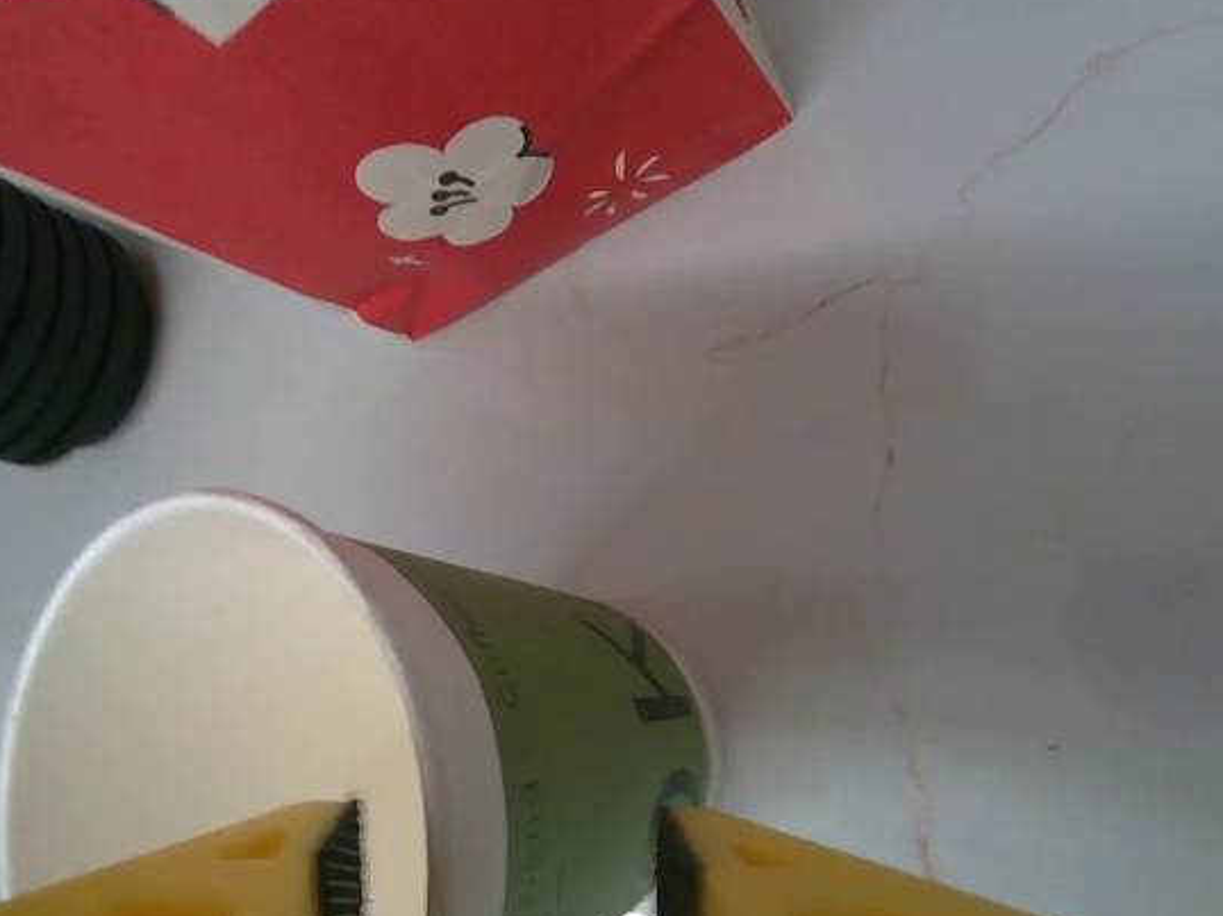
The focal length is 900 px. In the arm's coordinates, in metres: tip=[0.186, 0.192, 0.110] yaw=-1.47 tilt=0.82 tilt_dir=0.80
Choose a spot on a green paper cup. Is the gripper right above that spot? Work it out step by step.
Green paper cup: pixel (233, 664)
Where the gripper would land: (510, 848)
Error right in the picture ≈ -0.069 m
Error up in the picture ≈ 0.017 m
Picture right, in the arm's axes = (cos(yaw), sin(yaw)) = (cos(-1.47), sin(-1.47)) = (0.101, -0.995)
Picture up, in the arm's axes = (-sin(yaw), cos(yaw)) = (0.995, 0.101)
Move = error right * picture right + error up * picture up = -0.069 * (0.101, -0.995) + 0.017 * (0.995, 0.101) = (0.010, 0.070) m
New position = tip + move = (0.186, 0.192) + (0.010, 0.070) = (0.196, 0.262) m
Length of the move = sqrt(0.010^2 + 0.070^2) = 0.071 m
Lined up (within 0.02 m)? 0.071 >= 0.02, so no
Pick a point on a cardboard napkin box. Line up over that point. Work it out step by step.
Cardboard napkin box: pixel (389, 148)
Where the gripper would land: (510, 848)
Error right in the picture ≈ -0.044 m
Error up in the picture ≈ 0.105 m
Picture right, in the arm's axes = (cos(yaw), sin(yaw)) = (cos(-1.47), sin(-1.47)) = (0.101, -0.995)
Picture up, in the arm's axes = (-sin(yaw), cos(yaw)) = (0.995, 0.101)
Move = error right * picture right + error up * picture up = -0.044 * (0.101, -0.995) + 0.105 * (0.995, 0.101) = (0.100, 0.054) m
New position = tip + move = (0.186, 0.192) + (0.100, 0.054) = (0.286, 0.246) m
Length of the move = sqrt(0.100^2 + 0.054^2) = 0.114 m
Lined up already (within 0.02 m)? 0.114 >= 0.02, so no
